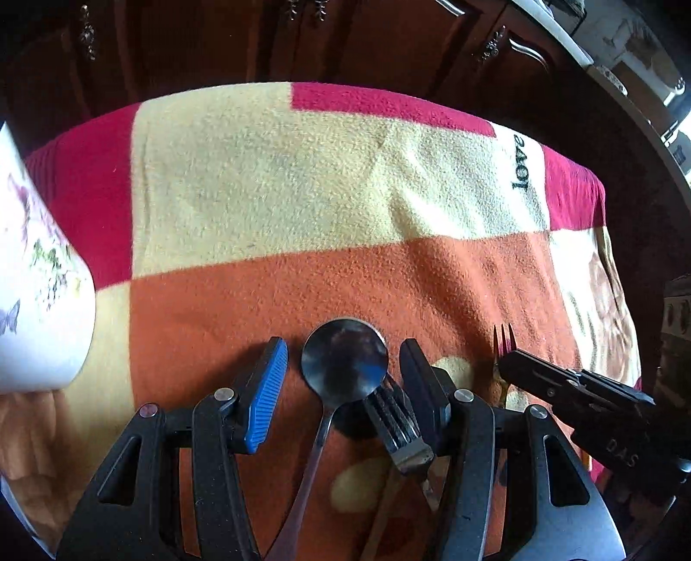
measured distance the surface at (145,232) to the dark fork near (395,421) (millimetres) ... 166
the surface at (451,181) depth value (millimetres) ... 169
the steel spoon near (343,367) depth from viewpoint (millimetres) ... 119
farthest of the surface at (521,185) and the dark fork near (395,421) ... surface at (521,185)
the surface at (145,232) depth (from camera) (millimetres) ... 118
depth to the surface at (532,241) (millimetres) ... 197
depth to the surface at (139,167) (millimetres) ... 107
